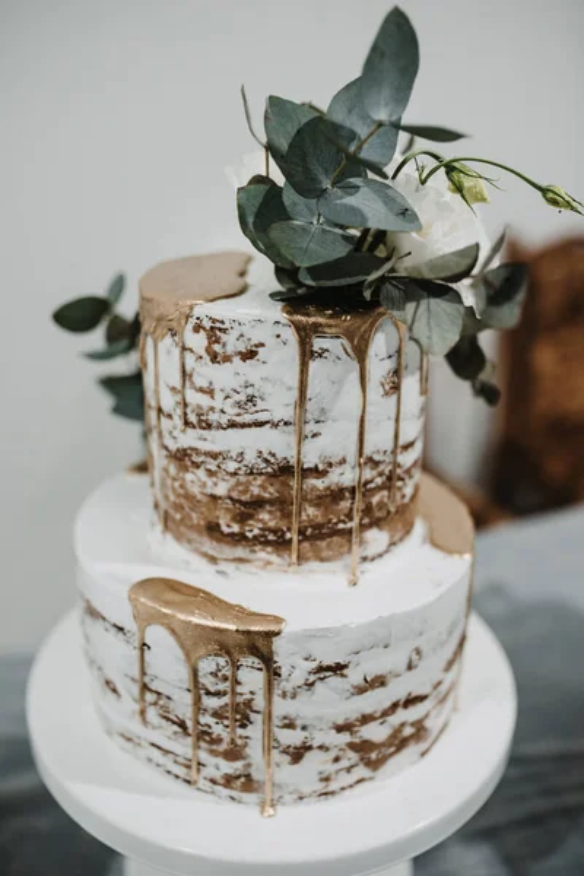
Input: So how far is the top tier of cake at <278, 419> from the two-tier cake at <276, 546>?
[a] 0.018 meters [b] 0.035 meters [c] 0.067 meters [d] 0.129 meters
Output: [c]
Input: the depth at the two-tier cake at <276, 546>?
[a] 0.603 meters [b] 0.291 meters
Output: [a]
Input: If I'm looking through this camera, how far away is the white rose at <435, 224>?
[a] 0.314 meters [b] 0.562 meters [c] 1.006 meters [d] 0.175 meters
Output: [b]
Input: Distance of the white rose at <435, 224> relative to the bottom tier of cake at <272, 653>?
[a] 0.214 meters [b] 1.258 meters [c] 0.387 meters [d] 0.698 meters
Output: [a]
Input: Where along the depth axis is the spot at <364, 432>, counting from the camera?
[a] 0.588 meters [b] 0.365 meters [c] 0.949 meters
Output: [a]
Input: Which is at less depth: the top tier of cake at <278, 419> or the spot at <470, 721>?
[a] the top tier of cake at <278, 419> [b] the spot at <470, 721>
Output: [a]
